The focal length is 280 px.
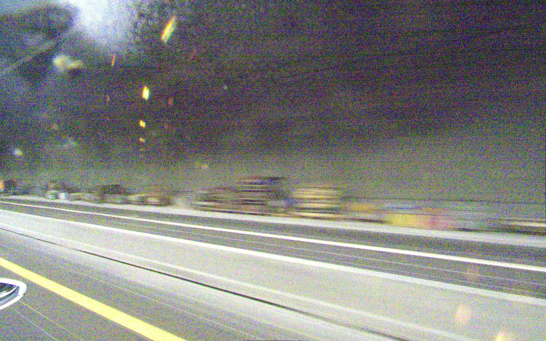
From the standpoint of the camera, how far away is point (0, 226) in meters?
8.59

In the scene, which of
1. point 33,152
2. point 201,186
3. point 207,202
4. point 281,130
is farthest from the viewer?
point 33,152

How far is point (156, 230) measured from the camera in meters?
8.02

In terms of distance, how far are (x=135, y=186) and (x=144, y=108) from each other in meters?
5.24

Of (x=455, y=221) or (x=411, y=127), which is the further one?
(x=411, y=127)

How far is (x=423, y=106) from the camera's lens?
28.3 ft

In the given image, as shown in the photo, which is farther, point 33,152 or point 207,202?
point 33,152

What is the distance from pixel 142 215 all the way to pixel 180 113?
16.9 feet

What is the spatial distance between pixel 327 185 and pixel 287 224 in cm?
192

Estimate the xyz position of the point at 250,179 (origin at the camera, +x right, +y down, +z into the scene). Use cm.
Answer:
(-88, 15, 1084)

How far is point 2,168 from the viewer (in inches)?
1217

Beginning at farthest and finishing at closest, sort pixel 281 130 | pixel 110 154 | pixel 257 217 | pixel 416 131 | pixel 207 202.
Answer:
1. pixel 110 154
2. pixel 207 202
3. pixel 281 130
4. pixel 257 217
5. pixel 416 131

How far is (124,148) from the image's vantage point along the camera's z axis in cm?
1775

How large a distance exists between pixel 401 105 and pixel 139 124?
13.6 metres

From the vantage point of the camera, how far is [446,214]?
7.90 metres

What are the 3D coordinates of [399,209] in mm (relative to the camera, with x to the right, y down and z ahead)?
(3779, 970, 8332)

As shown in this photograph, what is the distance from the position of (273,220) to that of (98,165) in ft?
52.5

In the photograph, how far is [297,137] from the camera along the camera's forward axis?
440 inches

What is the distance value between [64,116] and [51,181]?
340 inches

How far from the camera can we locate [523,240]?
6.49m

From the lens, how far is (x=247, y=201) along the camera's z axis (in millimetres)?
10927

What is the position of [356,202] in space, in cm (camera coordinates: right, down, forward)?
(299, 92, 1003)

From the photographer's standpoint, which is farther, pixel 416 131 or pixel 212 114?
pixel 212 114
